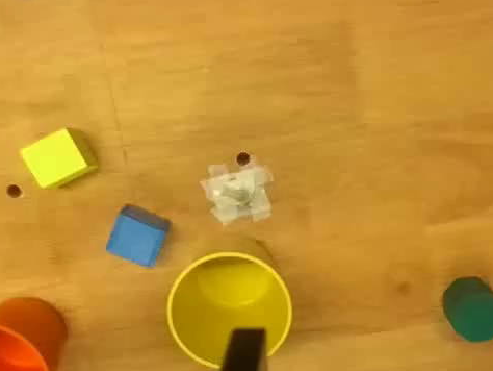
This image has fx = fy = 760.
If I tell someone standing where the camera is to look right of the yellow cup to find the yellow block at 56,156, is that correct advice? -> no
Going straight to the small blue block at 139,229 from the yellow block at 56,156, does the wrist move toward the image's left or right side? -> right
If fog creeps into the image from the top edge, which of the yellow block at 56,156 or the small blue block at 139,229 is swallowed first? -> the yellow block
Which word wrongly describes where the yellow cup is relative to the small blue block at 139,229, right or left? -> left
